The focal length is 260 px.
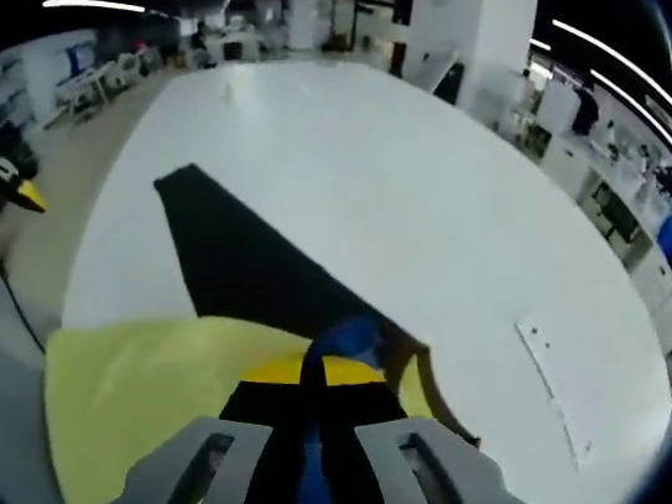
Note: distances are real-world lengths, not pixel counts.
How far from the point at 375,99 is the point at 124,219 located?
82.2 cm

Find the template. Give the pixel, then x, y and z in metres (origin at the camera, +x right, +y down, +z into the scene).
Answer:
(244, 259), at (-0.109, 0.009, 0.299)

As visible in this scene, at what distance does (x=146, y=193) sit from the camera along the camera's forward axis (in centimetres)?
35.9

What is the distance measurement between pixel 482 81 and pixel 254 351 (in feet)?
9.14

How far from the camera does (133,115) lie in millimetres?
2382

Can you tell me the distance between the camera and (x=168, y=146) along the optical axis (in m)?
0.47

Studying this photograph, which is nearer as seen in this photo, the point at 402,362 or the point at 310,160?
the point at 402,362

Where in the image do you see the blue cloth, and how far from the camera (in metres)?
(349,339), 0.132 metres

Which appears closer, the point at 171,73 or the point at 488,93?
the point at 488,93

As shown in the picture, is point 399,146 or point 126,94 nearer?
point 399,146

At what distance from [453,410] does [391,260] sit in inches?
7.66

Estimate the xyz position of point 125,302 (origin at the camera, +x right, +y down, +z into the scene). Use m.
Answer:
(-0.245, 0.064, 0.232)

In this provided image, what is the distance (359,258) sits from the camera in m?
0.32

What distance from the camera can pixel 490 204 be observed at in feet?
1.46

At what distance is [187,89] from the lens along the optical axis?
80.3 centimetres

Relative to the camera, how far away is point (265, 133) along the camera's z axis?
0.53 metres

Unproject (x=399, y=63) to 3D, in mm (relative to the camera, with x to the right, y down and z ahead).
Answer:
(859, -2358, 2637)

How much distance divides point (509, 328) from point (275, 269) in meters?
0.30

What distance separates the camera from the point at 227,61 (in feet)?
13.08
